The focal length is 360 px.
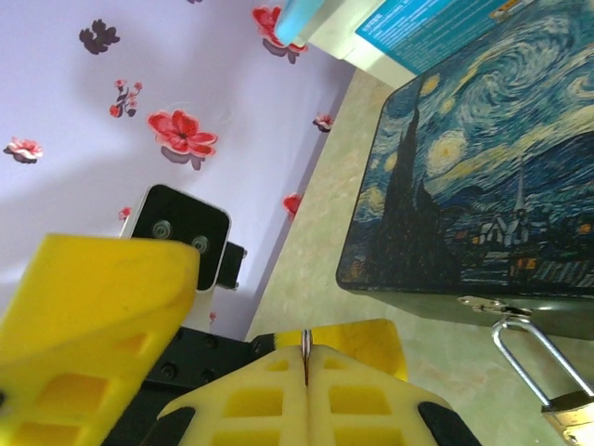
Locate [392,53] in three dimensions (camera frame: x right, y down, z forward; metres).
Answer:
(0.098, -0.180, 0.381)

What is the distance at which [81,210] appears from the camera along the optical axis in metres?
0.572

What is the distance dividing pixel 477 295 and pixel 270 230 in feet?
1.786

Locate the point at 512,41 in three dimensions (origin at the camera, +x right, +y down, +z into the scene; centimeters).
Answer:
(12.6, -10.7, 21.1)

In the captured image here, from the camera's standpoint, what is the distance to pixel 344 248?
11.09 inches

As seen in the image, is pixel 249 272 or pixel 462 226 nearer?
pixel 462 226

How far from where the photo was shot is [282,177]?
2.295ft

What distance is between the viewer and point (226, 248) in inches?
7.02

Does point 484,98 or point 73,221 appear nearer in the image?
point 484,98

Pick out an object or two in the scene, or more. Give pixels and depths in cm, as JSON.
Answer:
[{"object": "key", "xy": [304, 357], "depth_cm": 8.4}, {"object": "padlock", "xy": [567, 410], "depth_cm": 16.9}]

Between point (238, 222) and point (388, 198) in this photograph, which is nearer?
point (388, 198)

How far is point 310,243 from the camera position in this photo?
0.537 metres

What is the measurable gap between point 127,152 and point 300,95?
0.335 m

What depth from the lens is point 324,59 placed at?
0.722 m

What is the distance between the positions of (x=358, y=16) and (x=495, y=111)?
205 mm

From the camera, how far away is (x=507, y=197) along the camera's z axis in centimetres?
17.3

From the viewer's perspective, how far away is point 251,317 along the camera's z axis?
2.253 feet

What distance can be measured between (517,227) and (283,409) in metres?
0.145
